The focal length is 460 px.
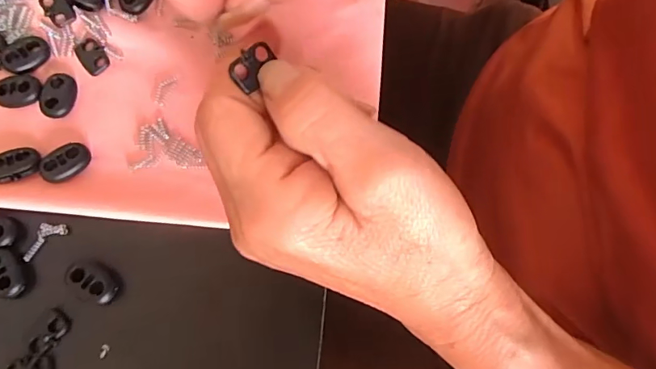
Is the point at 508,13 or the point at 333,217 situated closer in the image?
the point at 333,217

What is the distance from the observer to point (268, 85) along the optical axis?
5.89 inches

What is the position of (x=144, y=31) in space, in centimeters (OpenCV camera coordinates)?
(-9.0, -7.5, 22.2)

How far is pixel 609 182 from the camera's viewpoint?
0.776 ft

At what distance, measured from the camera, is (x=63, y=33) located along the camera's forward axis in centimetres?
22.0

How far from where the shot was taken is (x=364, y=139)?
13.0 centimetres

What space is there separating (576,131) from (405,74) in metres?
0.17

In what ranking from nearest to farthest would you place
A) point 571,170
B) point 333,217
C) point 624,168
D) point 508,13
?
1. point 333,217
2. point 624,168
3. point 571,170
4. point 508,13

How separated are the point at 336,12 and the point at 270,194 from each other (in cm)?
13.2

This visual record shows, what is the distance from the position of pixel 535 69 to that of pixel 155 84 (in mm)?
256

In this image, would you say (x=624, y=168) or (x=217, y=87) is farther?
(x=624, y=168)

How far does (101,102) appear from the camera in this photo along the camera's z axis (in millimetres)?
217

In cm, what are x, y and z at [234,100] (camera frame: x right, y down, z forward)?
(-3.0, -2.7, 14.4)

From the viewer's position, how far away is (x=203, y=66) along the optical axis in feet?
0.72

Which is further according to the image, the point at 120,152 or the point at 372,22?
the point at 372,22

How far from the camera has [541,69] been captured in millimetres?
320

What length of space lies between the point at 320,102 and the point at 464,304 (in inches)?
3.30

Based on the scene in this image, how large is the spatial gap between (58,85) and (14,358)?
12.0 cm

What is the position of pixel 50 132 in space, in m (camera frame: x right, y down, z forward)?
(-0.129, -0.024, 0.211)

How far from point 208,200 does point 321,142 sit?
0.293ft

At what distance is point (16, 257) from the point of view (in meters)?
0.19

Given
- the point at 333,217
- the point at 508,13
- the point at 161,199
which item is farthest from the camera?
the point at 508,13

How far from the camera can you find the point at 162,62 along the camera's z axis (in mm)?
221
